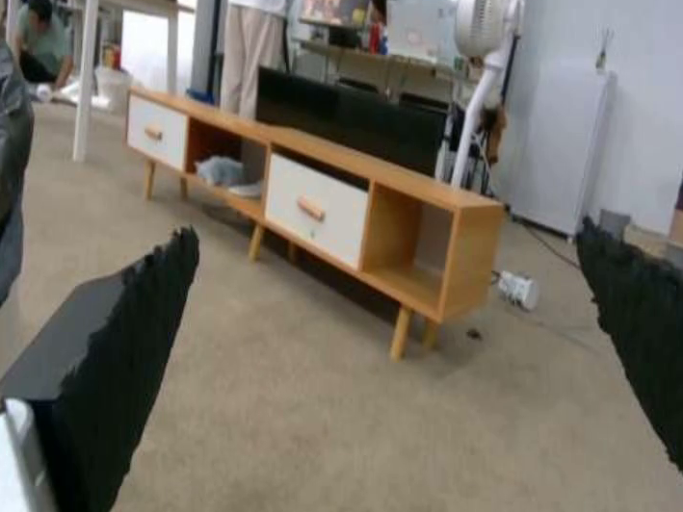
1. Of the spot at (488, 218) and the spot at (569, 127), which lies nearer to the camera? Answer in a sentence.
Of the spot at (569, 127) and the spot at (488, 218), the one nearer the lens is the spot at (488, 218).
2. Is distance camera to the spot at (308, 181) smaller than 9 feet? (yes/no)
yes
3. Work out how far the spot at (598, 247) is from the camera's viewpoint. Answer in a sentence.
In camera coordinates, the spot at (598, 247) has a depth of 0.4 feet.
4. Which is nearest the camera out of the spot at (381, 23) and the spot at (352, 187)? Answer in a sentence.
Of the spot at (381, 23) and the spot at (352, 187), the camera is closer to the spot at (352, 187).
